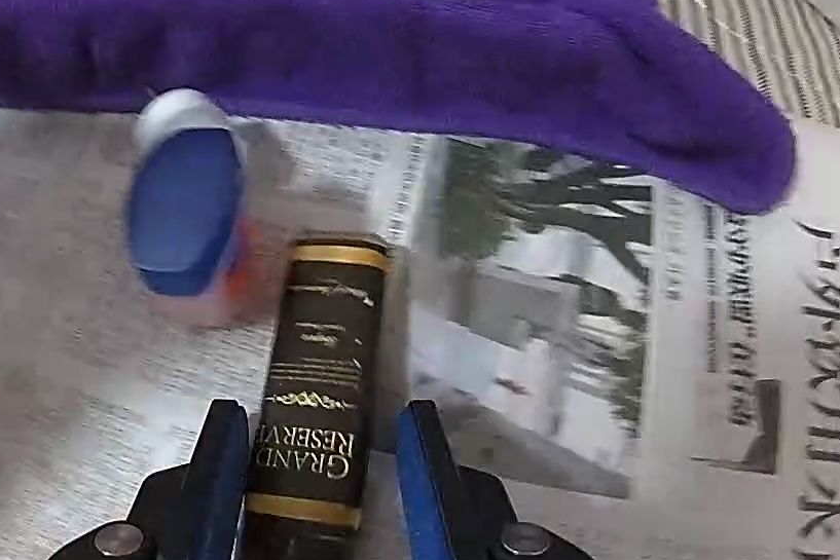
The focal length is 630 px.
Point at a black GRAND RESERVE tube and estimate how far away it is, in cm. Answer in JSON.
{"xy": [318, 413], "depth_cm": 11.5}
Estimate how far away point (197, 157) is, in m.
0.12
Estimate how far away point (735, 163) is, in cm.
13.5
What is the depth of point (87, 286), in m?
0.15
